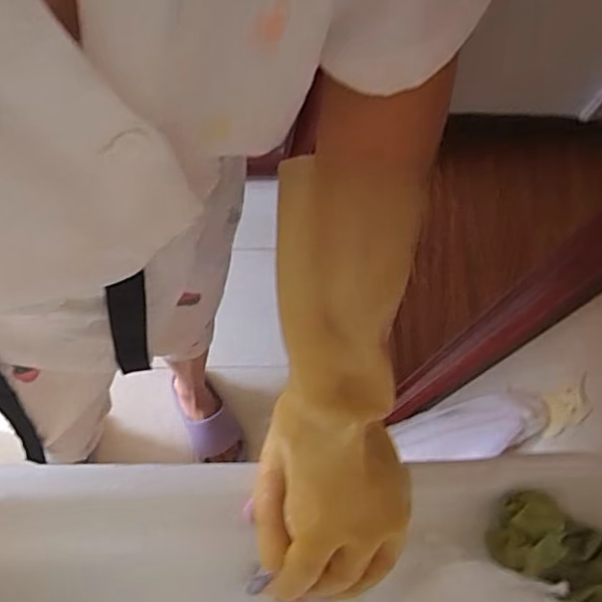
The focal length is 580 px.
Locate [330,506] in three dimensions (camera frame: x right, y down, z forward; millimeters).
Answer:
(16, 122, 330)

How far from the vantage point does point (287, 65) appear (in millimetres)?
308

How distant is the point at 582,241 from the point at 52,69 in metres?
0.438

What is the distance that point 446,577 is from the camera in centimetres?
38.6

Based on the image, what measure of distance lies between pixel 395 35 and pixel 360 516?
24.9 centimetres

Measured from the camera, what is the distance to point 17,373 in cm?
54.2

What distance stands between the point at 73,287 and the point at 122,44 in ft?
0.485

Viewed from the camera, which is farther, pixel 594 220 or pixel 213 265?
pixel 213 265

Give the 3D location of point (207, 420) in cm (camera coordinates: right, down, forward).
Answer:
(-19.2, 24.8, 113.5)

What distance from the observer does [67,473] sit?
1.193ft

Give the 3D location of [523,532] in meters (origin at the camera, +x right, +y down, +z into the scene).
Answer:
(0.139, 0.150, 0.373)

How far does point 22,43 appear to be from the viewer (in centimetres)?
18.8

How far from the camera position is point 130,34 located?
0.226 m

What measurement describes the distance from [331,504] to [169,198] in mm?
197

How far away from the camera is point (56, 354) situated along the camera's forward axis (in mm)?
538

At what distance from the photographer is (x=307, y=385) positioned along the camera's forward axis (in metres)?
0.366

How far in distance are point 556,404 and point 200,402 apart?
30.16 inches

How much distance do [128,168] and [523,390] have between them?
42.2cm

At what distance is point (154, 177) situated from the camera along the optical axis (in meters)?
0.299
